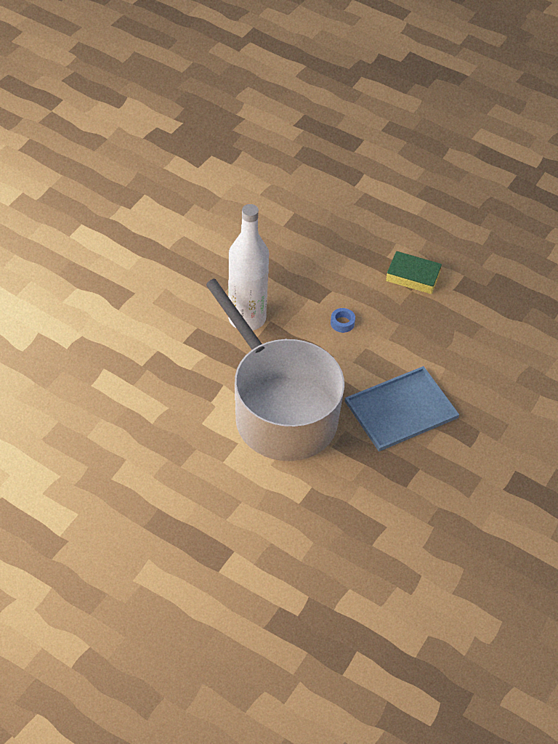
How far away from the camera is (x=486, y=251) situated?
274.7 cm

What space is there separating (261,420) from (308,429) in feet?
0.28

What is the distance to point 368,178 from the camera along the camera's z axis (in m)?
2.87

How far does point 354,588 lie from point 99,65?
147.8 cm

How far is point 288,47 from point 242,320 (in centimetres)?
98.0

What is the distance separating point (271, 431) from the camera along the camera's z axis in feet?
7.66

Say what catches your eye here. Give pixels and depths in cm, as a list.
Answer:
- pot (283, 392): 249.4 cm
- tray (401, 408): 248.3 cm

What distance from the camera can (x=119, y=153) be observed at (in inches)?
113.70

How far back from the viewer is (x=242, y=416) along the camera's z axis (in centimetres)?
237.2

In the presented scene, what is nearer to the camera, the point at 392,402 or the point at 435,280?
the point at 392,402

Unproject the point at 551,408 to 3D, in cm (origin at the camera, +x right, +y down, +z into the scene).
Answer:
(52.4, 7.0, 250.0)

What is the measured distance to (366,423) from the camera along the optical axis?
245.8 cm

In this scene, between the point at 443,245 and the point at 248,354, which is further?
the point at 443,245

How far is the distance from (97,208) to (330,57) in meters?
0.73

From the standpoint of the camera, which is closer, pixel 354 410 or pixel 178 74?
pixel 354 410

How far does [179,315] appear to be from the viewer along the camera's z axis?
102.67 inches

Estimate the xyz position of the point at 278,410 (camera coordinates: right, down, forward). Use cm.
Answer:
(-0.1, 7.4, 246.8)

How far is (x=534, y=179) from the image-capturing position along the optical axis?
2887 millimetres
